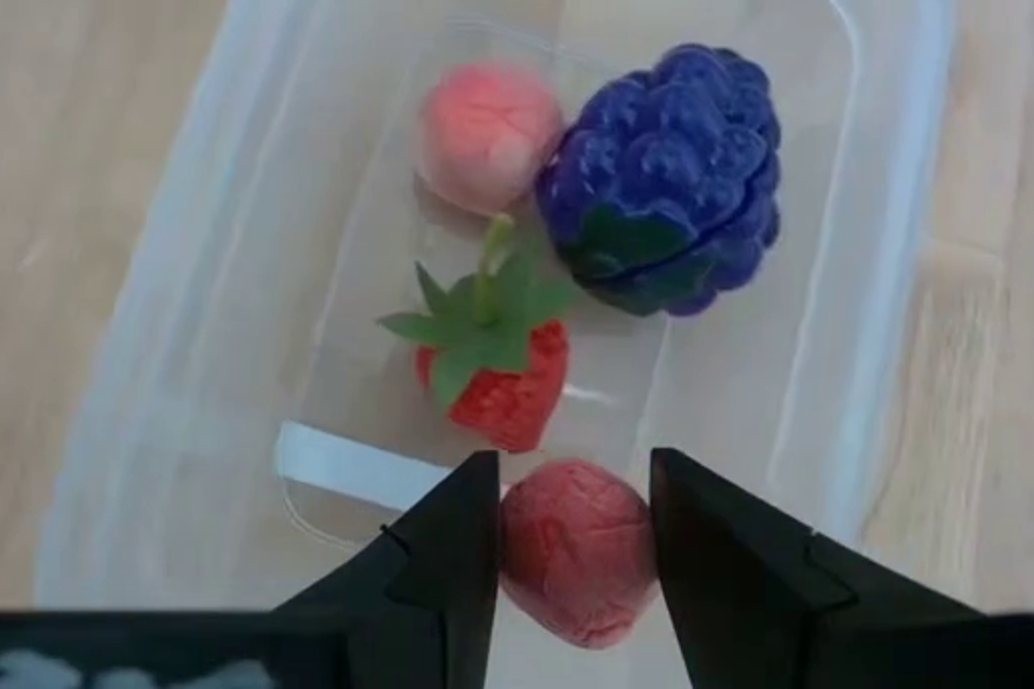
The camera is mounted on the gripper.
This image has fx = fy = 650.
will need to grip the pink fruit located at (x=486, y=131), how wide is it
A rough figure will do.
approx. 3 centimeters

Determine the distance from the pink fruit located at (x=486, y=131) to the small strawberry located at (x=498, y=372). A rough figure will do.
approx. 5 centimeters

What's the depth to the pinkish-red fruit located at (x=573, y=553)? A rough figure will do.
approx. 9 centimeters

